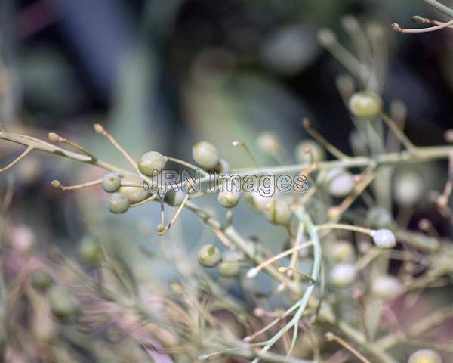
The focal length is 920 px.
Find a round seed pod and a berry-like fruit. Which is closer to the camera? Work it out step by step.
Round seed pod: at (408, 188), depth ≈ 25.5 cm
Berry-like fruit: at (386, 287), depth ≈ 21.6 cm
Comparison: 21.6 < 25.5
Closer to the camera: berry-like fruit
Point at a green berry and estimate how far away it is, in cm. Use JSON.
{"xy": [365, 105], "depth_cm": 21.0}
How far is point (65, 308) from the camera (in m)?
0.210
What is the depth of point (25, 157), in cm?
29.7
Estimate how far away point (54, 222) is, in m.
0.325
